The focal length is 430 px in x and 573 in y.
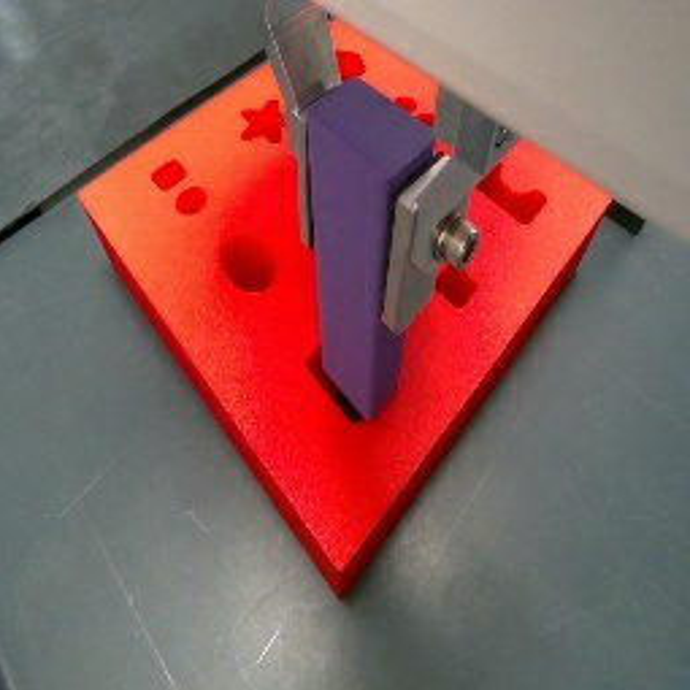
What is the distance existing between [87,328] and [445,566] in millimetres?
242

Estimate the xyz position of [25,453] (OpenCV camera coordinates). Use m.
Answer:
(-0.181, 0.046, 0.233)

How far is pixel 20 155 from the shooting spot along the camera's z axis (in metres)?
0.303

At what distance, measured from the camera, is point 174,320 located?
211mm

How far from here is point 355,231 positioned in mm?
121

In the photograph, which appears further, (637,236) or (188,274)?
(637,236)

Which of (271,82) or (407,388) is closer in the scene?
(407,388)

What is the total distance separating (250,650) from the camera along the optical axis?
0.194 meters

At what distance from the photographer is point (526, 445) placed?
0.785 ft

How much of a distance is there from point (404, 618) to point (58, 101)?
0.358 m

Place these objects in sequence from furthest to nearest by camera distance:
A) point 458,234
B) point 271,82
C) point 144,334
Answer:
point 271,82 > point 144,334 > point 458,234

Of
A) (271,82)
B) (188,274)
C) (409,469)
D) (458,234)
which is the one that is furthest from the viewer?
(271,82)

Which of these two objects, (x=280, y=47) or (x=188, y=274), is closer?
(x=280, y=47)

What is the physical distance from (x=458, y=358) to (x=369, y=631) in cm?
10.6

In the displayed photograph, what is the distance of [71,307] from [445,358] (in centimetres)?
24.3

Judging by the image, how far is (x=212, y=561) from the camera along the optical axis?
210mm

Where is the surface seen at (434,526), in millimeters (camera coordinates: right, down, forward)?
(46, 71, 220)

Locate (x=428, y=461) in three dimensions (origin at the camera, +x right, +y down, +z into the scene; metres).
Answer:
(0.039, 0.041, 0.199)

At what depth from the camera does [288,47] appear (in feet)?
0.368

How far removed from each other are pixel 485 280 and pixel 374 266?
121mm

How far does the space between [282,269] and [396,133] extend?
0.126 meters

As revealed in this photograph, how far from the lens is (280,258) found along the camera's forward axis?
230 mm

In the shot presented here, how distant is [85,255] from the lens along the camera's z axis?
29.6cm
